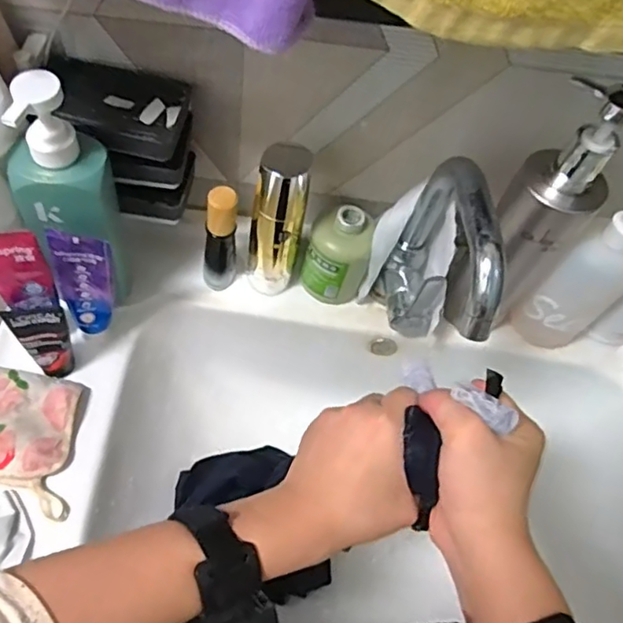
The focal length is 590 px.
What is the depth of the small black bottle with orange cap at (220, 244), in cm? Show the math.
Edges: (220, 185), (218, 291)
Real size ≈ 10.7 cm
Size in pixels = √((220 − 218)² + (291 − 185)²) = 106 px
Distance from the camera = focal length × real size ÷ size in pixels = 590 × 10.7 ÷ 106 = 59.6 cm
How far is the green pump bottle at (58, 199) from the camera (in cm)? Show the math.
Edges: (20, 72), (119, 301)
Real size ≈ 21.6 cm
Size in pixels = √((119 − 20)² + (301 − 72)²) = 249 px
Distance from the camera = focal length × real size ÷ size in pixels = 590 × 21.6 ÷ 249 = 51.2 cm
